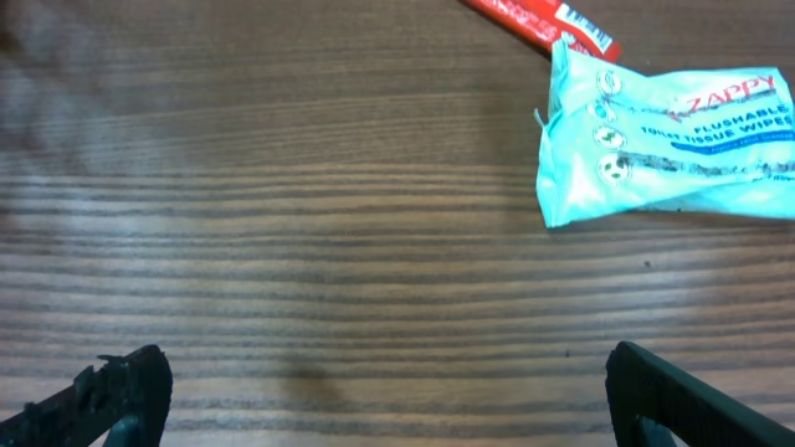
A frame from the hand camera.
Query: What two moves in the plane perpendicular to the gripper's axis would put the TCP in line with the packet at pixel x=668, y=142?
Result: 11.6cm right, 2.9cm up
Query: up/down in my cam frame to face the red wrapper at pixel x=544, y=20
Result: up
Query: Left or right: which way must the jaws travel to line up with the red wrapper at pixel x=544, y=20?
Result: right
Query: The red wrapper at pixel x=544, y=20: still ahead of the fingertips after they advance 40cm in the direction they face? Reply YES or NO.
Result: NO
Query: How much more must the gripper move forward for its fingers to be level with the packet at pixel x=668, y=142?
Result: 9.9cm
